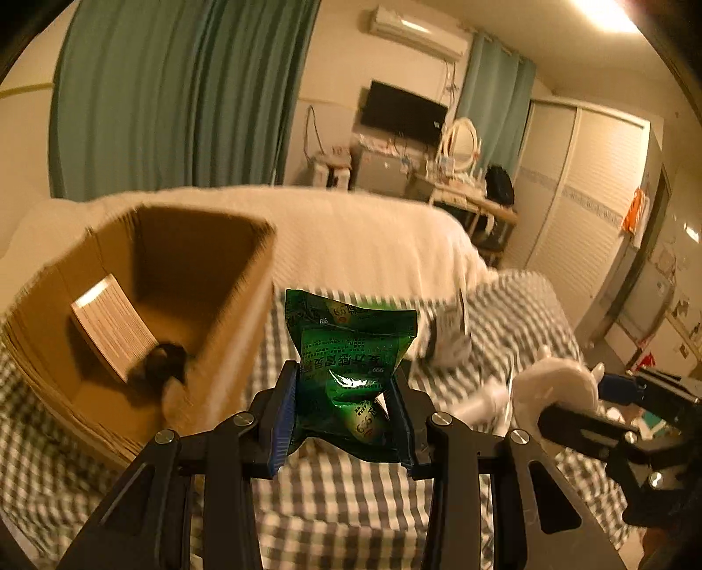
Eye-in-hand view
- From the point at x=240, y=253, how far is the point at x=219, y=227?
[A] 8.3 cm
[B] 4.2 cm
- [B]
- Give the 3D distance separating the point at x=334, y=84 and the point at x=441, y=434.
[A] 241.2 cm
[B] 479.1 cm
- [A]
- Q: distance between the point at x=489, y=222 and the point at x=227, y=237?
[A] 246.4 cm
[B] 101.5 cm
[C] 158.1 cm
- [A]
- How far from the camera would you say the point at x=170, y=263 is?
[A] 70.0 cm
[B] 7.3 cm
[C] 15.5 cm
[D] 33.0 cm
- [D]
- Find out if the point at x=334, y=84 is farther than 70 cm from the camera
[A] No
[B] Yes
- [B]
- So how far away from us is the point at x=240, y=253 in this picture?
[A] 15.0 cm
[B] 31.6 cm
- [B]
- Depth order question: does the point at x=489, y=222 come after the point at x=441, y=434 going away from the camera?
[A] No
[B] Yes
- [B]
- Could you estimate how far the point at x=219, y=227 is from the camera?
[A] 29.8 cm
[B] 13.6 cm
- [A]
